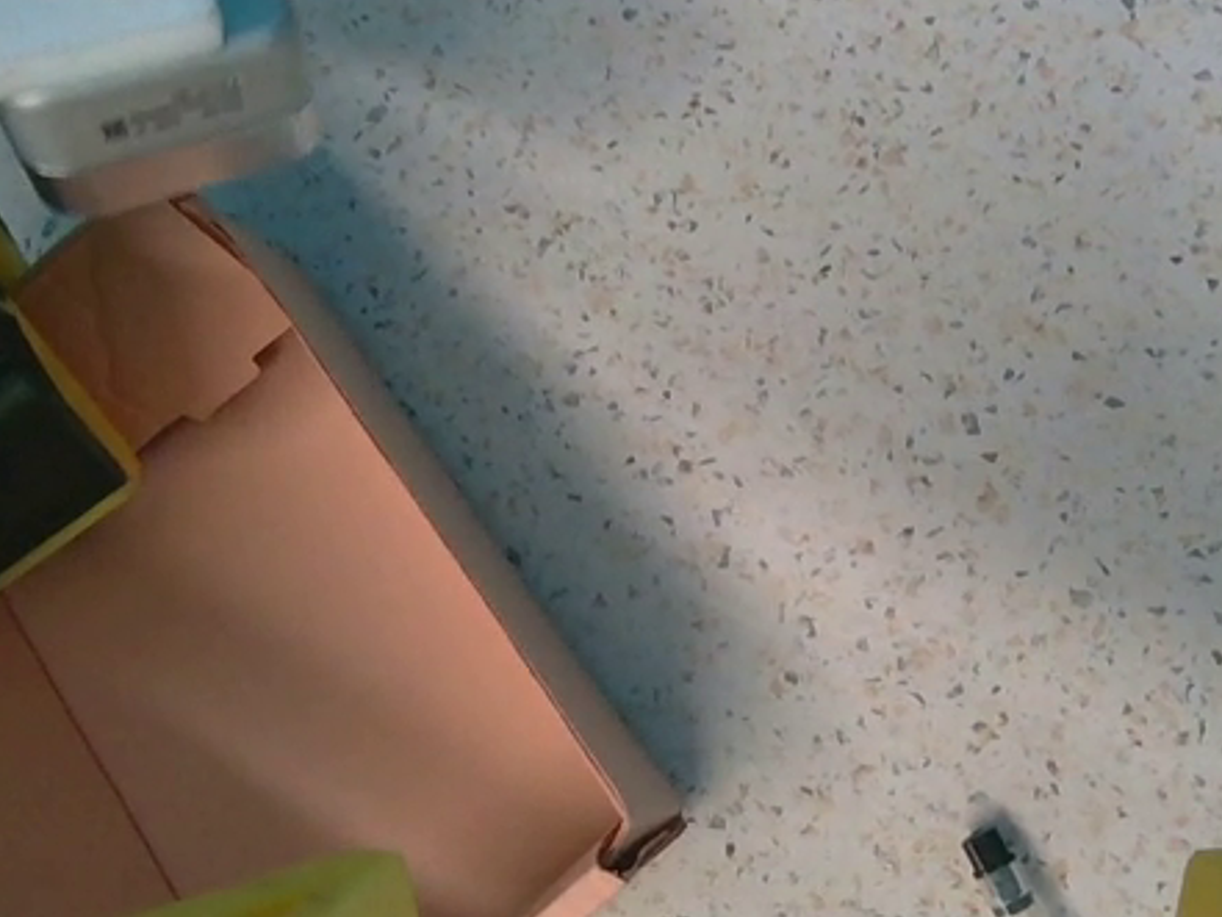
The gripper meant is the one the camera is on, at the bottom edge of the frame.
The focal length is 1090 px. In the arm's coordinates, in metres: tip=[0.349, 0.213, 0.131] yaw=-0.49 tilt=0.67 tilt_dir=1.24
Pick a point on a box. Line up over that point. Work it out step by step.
Box: at (289, 663)
Where the gripper would land: (869, 801)
Gap right in the image: about -0.122 m
Gap up in the image: about 0.028 m
Image right, in the arm's axes = (cos(yaw), sin(yaw)) = (cos(-0.49), sin(-0.49)) = (0.882, -0.471)
Image up, in the arm's axes = (-sin(yaw), cos(yaw)) = (0.471, 0.882)
Move = gap right * image right + gap up * image up = -0.122 * (0.882, -0.471) + 0.028 * (0.471, 0.882) = (-0.094, 0.082) m
New position = tip + move = (0.349, 0.213) + (-0.094, 0.082) = (0.255, 0.295) m
Length of the move = sqrt((-0.094)^2 + 0.082^2) = 0.125 m
Lined up before the move (within 0.02 m)? 0.125 >= 0.02, so no
